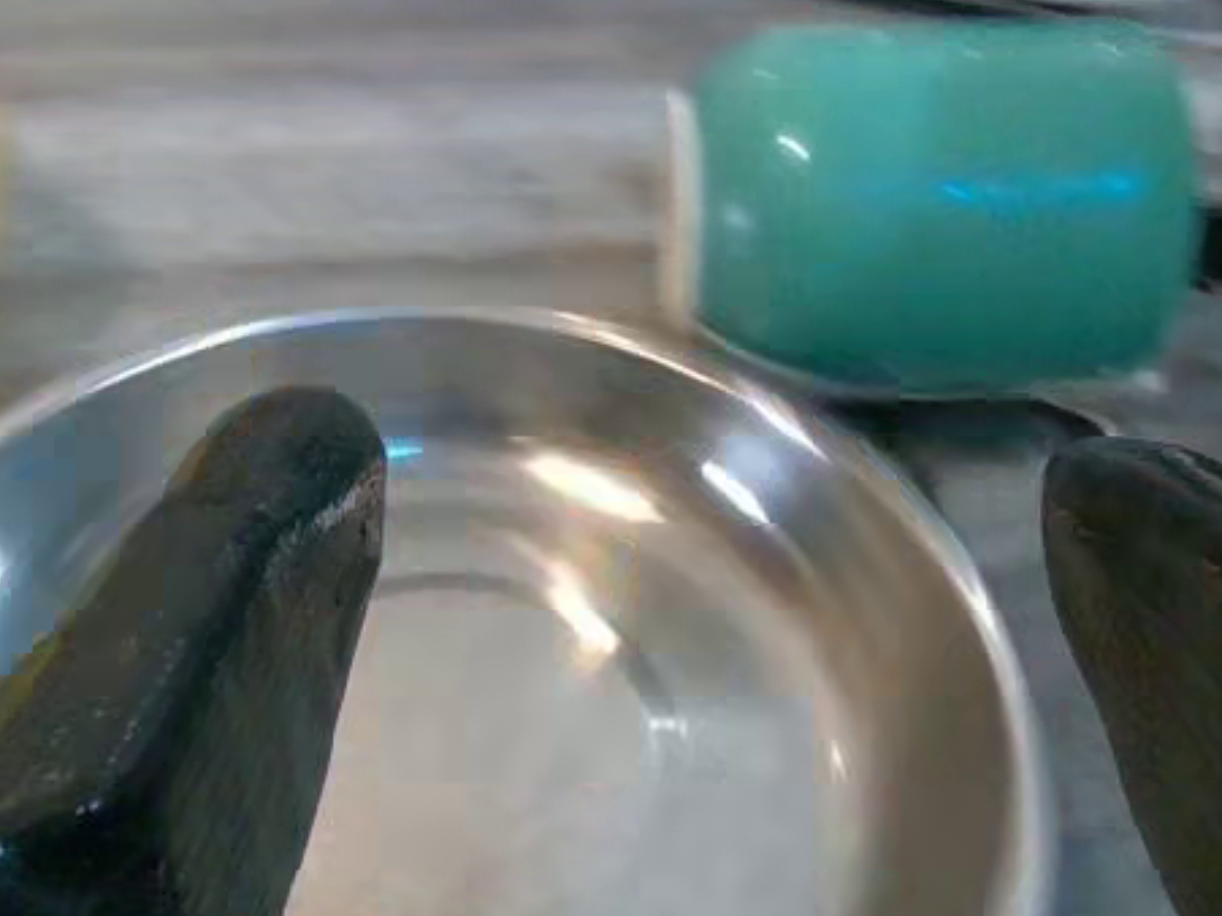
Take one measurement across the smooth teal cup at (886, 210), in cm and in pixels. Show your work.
Physical span ≈ 10.0 cm
Edge pixels: (671, 215), (1197, 203)
Span in the image = √((1197 − 671)² + (215 − 203)²) = 526 px
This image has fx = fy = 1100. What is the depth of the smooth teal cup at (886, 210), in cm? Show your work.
Depth = focal length × physical span ÷ span in the image = 1100 × 10.0 ÷ 526 = 20.9 cm
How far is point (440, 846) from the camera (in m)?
0.17
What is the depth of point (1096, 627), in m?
0.09
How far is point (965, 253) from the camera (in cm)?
20.5
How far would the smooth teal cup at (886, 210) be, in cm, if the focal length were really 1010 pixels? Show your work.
Depth = focal length × physical span ÷ span in the image = 1010 × 10.0 ÷ 526 = 19.2 cm
